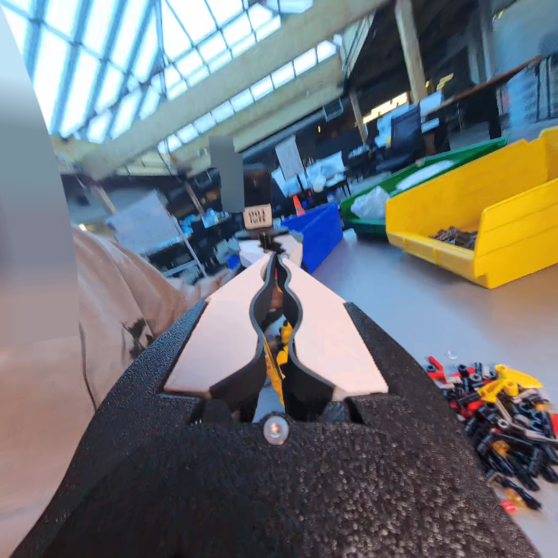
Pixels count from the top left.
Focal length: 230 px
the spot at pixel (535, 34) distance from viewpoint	3.532 m
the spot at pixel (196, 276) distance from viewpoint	4.129 m
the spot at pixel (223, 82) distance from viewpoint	4.576 m
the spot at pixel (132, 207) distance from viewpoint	2.998 m
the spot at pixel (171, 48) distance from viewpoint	4.605 m
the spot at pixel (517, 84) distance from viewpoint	4.115 m
